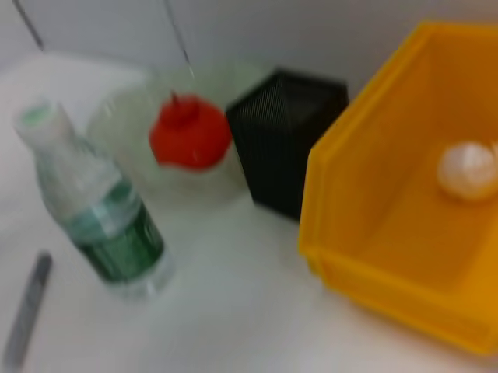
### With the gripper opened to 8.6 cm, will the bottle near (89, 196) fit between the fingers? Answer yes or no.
Yes.

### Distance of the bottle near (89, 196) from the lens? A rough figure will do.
12 in.

